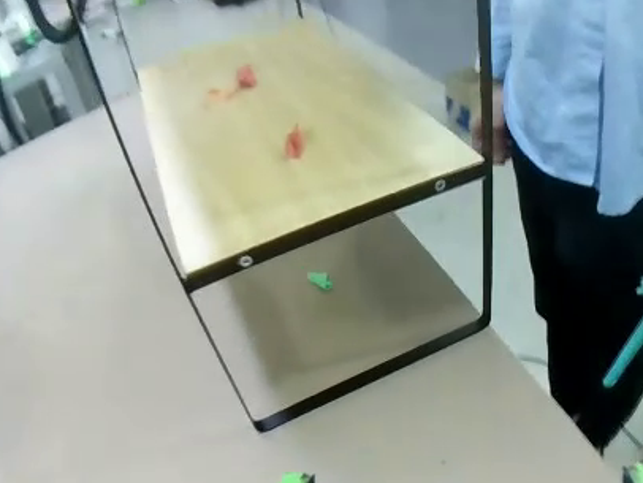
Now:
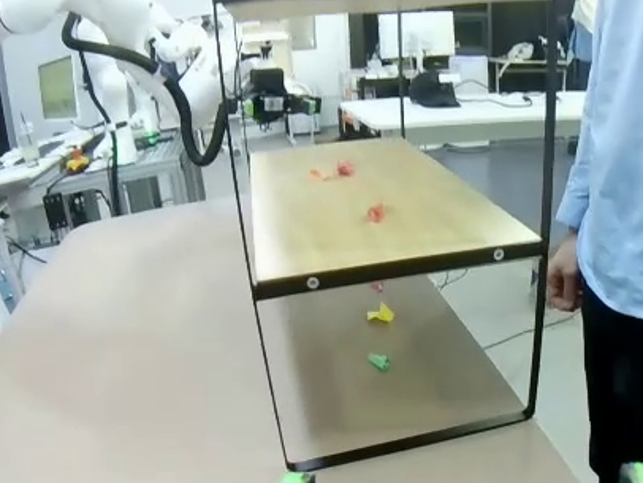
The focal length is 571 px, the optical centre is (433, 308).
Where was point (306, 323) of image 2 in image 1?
hidden
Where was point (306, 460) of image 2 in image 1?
[271, 414]
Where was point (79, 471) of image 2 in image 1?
[53, 478]
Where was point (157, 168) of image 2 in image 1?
[42, 70]
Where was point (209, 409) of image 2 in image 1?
[160, 373]
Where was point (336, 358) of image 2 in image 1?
[275, 284]
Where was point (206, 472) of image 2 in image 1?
[177, 450]
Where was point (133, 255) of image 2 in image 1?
[38, 197]
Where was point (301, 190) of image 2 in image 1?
[204, 119]
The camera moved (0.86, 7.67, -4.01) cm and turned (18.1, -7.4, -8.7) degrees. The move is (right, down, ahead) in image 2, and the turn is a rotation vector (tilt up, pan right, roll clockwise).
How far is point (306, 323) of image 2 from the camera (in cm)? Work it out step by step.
In image 1: hidden, so can't triangulate
Depth by eye ~ 63.0 cm
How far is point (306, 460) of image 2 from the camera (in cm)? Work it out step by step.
In image 1: (271, 414)
Lens distortion: small
Without the rotation = (271, 414) rotated by (-18.1, 7.4, 8.7) degrees = (306, 588)
Shift in y = 588 - 460 = 128 px
Pixels from centre = 588 - 308 = 280 px
Depth = (focal length * move down - pixels from centre * move ahead) / shift = (571 * 7.67 - 280 * (-4.01)) / 128 = (4379.57 - (-1122.8)) / 128 = 5502.37 / 128 = 43.0 cm
